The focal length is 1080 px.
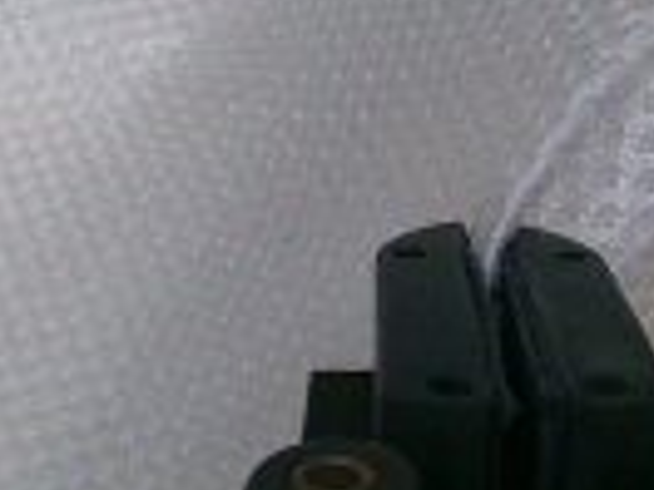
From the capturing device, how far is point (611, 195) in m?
0.11

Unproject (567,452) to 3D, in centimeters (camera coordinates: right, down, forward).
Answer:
(1.8, 1.5, 7.7)

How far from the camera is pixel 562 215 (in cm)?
11.0

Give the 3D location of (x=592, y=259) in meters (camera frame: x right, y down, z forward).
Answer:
(0.025, 0.001, 0.099)

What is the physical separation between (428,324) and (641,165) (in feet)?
0.11

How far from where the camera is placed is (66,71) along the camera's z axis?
0.18 meters

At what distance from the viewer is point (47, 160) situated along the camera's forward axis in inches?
6.86

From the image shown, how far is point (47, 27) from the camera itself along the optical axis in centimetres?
18.3

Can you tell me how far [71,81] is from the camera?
0.18m

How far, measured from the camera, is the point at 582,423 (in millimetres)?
77

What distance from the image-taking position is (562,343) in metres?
0.09

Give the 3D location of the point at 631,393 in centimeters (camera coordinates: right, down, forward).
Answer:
(2.2, 1.1, 7.7)

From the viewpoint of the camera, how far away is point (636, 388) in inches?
3.08
